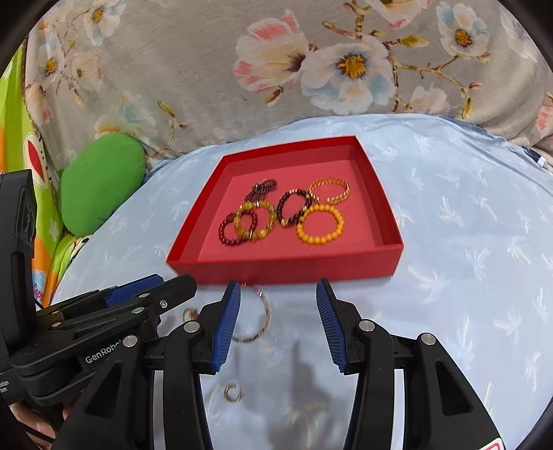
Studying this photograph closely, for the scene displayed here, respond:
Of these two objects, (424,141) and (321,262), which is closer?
(321,262)

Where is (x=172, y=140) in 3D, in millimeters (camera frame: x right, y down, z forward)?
(-311, -273, 534)

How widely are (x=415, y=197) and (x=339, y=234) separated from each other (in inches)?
5.21

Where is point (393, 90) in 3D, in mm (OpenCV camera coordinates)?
(271, -334, 365)

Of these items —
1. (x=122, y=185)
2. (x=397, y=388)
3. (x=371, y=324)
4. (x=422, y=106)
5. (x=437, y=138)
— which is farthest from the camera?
(x=122, y=185)

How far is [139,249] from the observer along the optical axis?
0.317m

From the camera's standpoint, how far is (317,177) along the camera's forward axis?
331 mm

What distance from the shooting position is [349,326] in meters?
0.078

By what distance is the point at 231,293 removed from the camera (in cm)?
10.5

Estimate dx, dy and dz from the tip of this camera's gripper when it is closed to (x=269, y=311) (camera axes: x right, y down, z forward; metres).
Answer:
(-0.009, 0.040, 0.070)

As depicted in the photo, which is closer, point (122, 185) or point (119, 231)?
point (119, 231)

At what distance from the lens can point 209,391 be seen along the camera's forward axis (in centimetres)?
15.4

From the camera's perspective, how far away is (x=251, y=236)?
10.56 inches

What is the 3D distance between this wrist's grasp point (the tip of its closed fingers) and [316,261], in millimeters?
58

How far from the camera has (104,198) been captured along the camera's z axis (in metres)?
0.435

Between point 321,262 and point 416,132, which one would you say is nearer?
point 321,262

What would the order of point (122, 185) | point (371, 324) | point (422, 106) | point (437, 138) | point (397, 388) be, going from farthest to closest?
point (122, 185) > point (422, 106) > point (437, 138) > point (397, 388) > point (371, 324)

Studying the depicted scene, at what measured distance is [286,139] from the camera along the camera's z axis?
409mm

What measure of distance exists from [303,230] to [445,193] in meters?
0.226

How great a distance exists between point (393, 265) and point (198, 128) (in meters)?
0.557

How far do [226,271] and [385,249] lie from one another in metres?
0.146

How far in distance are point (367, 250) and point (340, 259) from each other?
0.076ft

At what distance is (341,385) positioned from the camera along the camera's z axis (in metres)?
0.137

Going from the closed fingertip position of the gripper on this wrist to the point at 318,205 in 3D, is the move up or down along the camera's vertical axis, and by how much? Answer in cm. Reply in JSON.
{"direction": "up", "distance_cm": 7.3}

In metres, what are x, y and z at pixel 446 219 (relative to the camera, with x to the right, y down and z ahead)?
(0.220, -0.017, 0.215)

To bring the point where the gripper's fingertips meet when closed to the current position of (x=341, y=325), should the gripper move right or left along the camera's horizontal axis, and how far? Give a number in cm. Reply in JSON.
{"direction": "right", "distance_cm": 2.5}

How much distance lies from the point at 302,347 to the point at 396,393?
9.6 cm
